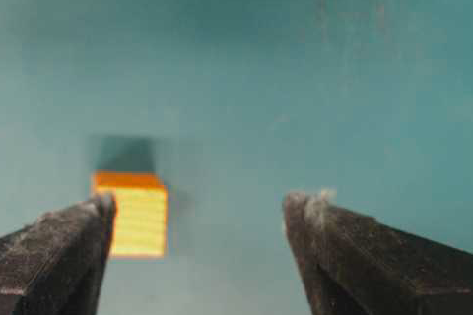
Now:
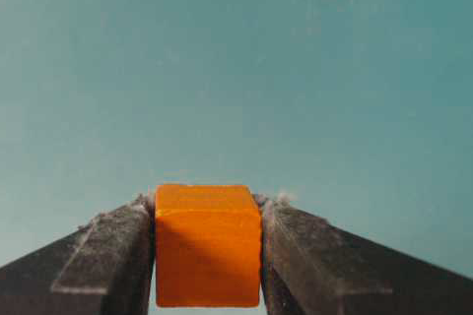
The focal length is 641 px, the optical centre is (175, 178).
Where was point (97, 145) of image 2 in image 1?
hidden
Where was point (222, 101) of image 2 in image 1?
[225, 194]
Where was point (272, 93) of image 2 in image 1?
[288, 187]
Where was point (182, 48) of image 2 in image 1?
[182, 125]
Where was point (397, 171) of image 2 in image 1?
hidden
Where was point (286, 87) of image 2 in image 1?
[306, 181]
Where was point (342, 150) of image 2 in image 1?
hidden
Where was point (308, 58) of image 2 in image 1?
[336, 148]
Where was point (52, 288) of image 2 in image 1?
on the gripper
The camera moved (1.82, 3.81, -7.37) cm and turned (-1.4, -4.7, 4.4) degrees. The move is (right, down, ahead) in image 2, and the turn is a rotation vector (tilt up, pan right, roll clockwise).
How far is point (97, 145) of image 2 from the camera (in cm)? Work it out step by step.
In image 1: hidden, so can't triangulate
Depth ≈ 33.4 cm
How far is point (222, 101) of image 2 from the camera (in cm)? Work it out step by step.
In image 1: (225, 194)
Lens distortion: small
Without the rotation = (225, 194) rotated by (1.4, 4.7, -4.4) degrees = (279, 172)
Shift in y = 172 − 101 = 71 px
Pixels from centre = 172 − 178 = -6 px
Depth = (focal length × move down − pixels from centre × move ahead) ÷ shift = (641 × 3.81 − (-6) × (-7.37)) ÷ 71 = (2442.21 − 44.22) ÷ 71 = 2397.99 ÷ 71 = 33.8 cm
